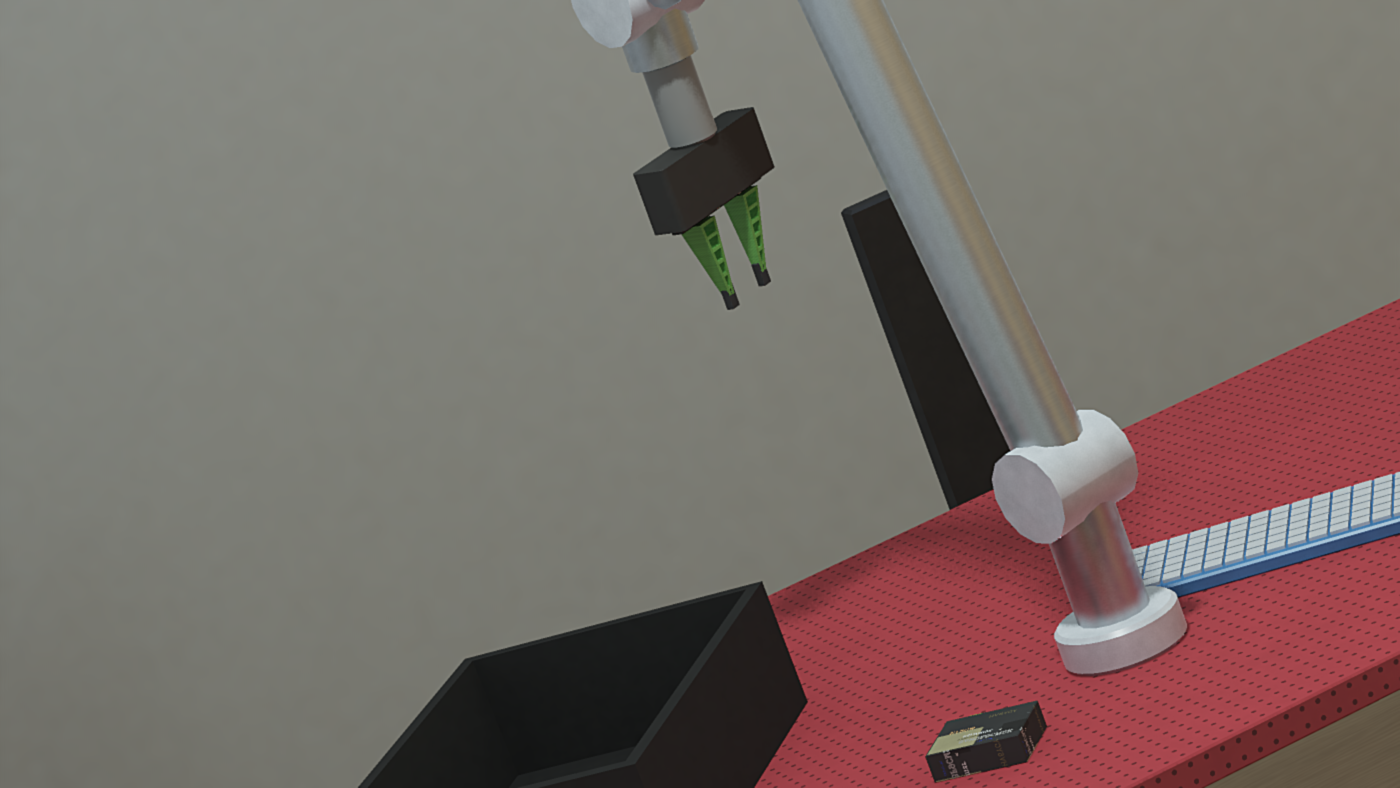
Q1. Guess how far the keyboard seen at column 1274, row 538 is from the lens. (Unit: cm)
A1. about 366 cm

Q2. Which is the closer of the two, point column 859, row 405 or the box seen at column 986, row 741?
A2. the box seen at column 986, row 741

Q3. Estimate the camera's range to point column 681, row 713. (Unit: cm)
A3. about 348 cm

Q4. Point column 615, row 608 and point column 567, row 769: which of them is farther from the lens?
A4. point column 615, row 608

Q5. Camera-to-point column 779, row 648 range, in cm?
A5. about 372 cm

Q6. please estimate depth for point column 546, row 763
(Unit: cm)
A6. about 383 cm

